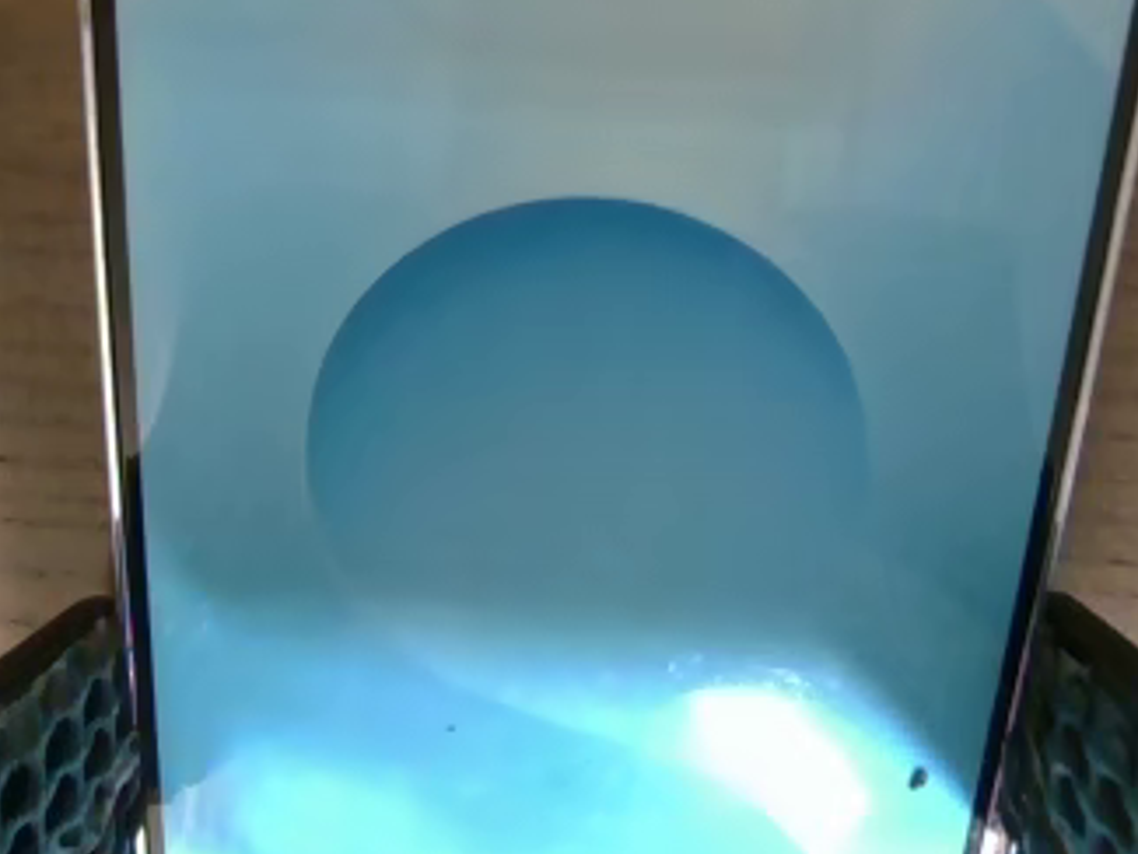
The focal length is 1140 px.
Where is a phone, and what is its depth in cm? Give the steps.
Position in the image: (618, 89)
Edge pixels: (103, 330), (1097, 330)
Span in the image = 1097 - 103 = 994 px
Real span ≈ 6.9 cm
Distance from the camera = focal length · real span / span in the image = 1140 · 6.9 / 994 = 7.9 cm
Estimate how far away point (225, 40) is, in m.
0.07
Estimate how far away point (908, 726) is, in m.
0.09
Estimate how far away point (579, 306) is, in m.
0.08
